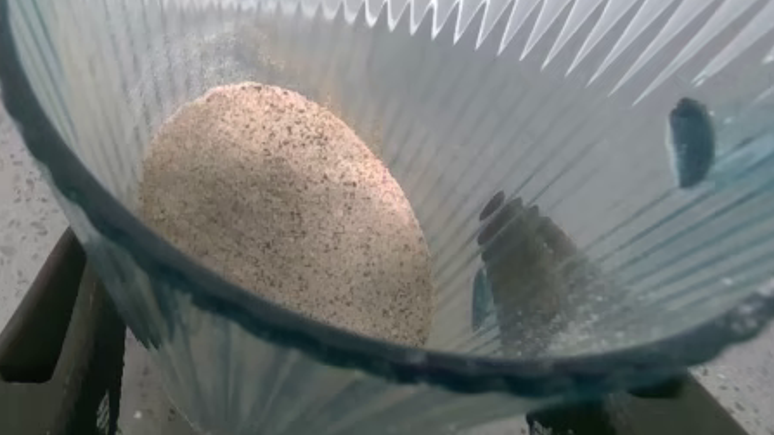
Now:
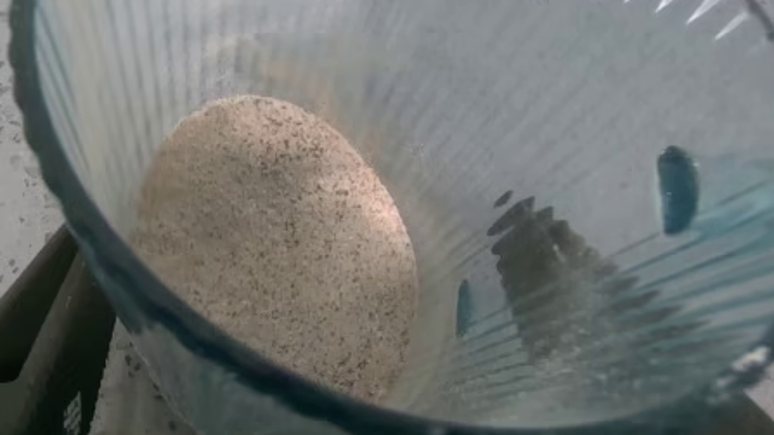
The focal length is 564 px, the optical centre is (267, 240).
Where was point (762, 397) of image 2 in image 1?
hidden
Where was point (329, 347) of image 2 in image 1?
hidden
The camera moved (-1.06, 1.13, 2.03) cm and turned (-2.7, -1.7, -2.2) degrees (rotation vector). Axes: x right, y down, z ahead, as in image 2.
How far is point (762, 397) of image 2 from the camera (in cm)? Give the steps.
Match in image 1: hidden, so can't triangulate
Depth ≈ 16.8 cm
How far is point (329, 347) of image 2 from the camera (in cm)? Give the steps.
Match in image 1: hidden, so can't triangulate
Depth ≈ 15.1 cm
